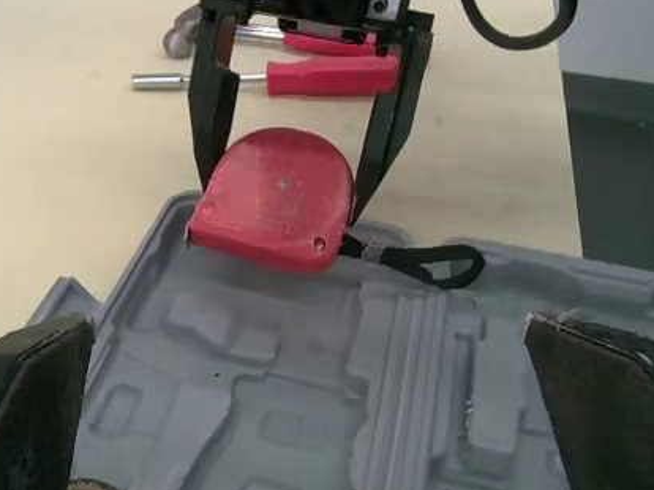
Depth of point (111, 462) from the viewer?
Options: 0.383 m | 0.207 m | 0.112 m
0.207 m
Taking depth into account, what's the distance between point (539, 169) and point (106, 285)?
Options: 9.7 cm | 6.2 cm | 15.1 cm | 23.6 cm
23.6 cm
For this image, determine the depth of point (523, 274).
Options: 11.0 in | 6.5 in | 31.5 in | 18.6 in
11.0 in
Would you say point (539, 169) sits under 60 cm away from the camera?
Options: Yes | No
Yes
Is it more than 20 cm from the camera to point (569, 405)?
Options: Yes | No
No
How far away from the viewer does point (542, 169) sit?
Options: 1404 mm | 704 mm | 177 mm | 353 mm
353 mm
